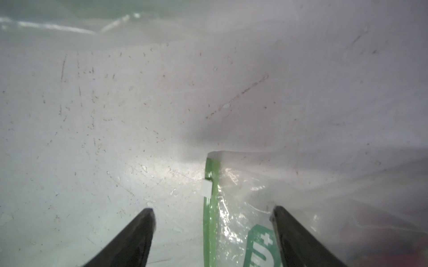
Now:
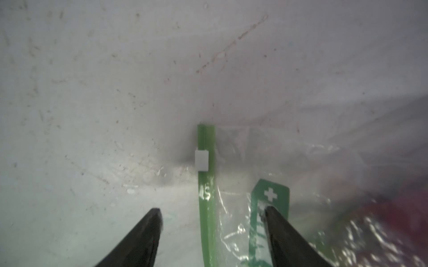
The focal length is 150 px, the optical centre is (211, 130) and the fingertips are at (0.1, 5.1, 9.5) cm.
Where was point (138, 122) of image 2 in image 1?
[159, 153]
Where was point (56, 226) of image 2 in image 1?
[95, 221]
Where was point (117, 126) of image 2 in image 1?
[143, 154]
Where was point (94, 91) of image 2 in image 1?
[129, 128]
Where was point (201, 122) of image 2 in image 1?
[208, 157]
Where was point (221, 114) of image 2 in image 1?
[225, 151]
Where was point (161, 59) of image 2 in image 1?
[178, 107]
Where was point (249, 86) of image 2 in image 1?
[250, 131]
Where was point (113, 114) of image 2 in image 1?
[142, 144]
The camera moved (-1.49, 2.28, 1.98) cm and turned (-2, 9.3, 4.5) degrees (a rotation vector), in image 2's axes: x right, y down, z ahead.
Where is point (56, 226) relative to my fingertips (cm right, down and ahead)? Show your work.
Match in image 1: (95, 221)
Lens distortion: small, but non-square pixels can throw off triangulation
Depth ≈ 11.7 cm
Right of the camera ≈ -12.1 cm
Down from the camera ≈ 7.0 cm
From the fingertips = (right, down, depth) - fingertips = (-12.1, 7.0, 11.7) - (0.1, 5.1, 9.5) = (-12.2, 1.9, 2.2) cm
Between the fingers? no
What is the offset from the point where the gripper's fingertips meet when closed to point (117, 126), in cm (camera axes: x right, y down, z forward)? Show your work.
Match in image 1: (143, 154)
Lens distortion: small, but non-square pixels can throw off triangulation
Depth ≈ 10.1 cm
Right of the camera = (x - centre x) × depth / focal length = (117 - 211) × 10.1 / 150 = -6.3 cm
Down from the camera = (y - centre y) × depth / focal length = (126 - 130) × 10.1 / 150 = -0.3 cm
From the fingertips = (right, down, depth) - fingertips = (-6.3, -0.3, 10.1) - (0.1, 5.1, 9.5) = (-6.4, -5.4, 0.6) cm
Between the fingers? no
